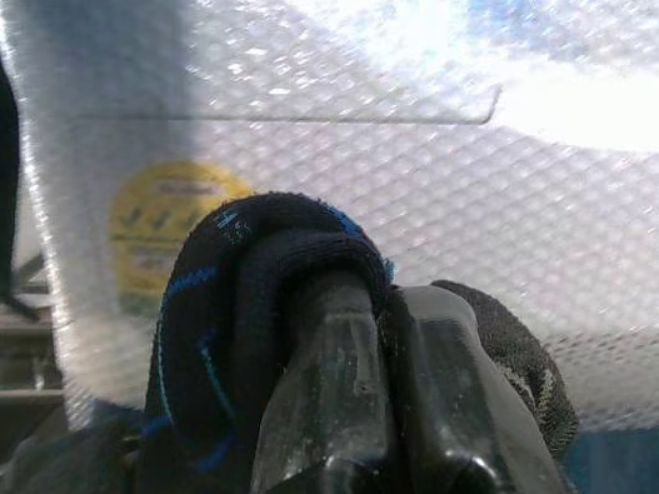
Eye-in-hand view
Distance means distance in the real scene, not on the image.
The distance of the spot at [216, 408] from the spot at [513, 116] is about 17.9 cm.
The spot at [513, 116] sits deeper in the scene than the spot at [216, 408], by 12.6 cm.
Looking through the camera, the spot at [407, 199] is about 22.4 cm away.
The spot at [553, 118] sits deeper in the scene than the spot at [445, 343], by 14.8 cm.
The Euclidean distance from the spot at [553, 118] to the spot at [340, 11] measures 9.9 cm.
